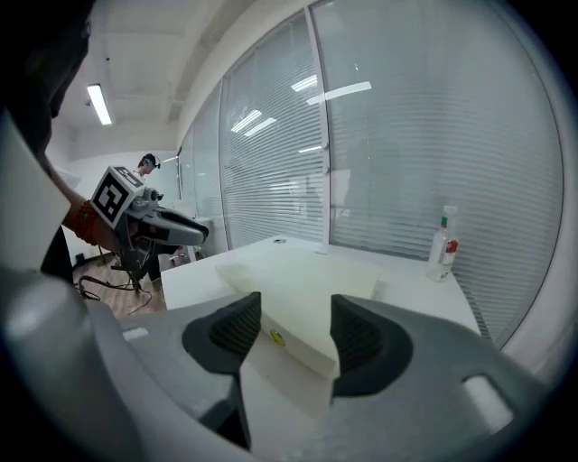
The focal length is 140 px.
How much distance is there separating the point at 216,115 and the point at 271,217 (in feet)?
4.452

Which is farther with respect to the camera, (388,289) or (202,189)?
(202,189)

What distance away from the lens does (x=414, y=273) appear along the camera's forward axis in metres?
0.322

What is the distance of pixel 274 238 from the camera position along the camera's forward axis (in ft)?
2.442

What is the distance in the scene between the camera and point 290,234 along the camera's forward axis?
0.782 m

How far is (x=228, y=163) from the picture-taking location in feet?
3.518

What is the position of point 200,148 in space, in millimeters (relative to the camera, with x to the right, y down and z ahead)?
(-1203, -1083, 1476)

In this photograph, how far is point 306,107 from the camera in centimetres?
53.8

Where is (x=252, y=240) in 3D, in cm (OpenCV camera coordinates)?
(-30.3, 9.0, 105.2)

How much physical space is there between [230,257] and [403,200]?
69.0 centimetres

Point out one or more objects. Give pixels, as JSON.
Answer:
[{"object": "small yellow sticker", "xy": [275, 337]}]

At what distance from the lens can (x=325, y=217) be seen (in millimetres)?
604

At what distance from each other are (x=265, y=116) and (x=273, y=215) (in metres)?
0.634

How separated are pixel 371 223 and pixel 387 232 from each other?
0.239ft

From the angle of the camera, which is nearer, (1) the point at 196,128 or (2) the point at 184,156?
(1) the point at 196,128

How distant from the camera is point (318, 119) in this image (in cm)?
52.3

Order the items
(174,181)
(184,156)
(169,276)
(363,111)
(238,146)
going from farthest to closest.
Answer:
(174,181)
(184,156)
(238,146)
(363,111)
(169,276)

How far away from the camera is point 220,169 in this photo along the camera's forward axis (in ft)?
3.867
